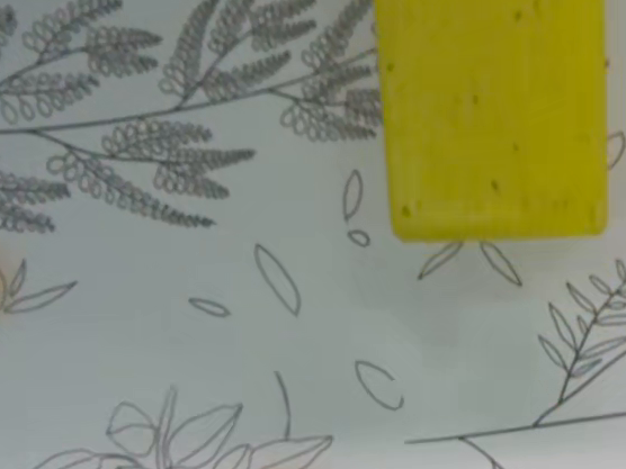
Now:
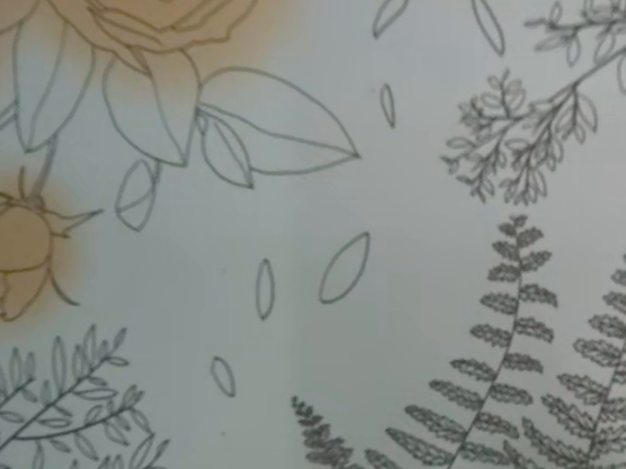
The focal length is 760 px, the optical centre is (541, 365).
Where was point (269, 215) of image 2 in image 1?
out of view
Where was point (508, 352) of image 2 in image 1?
out of view
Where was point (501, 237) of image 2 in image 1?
out of view
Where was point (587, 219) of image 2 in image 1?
out of view
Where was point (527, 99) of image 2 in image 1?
out of view
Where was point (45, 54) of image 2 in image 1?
out of view
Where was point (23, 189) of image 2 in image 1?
out of view
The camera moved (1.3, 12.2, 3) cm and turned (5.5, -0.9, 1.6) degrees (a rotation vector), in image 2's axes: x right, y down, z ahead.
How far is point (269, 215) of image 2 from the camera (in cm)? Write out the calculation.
In image 1: out of view, so can't triangulate
Depth ≈ 12.1 cm
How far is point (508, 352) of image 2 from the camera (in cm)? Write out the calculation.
In image 1: out of view, so can't triangulate
Depth ≈ 12.2 cm
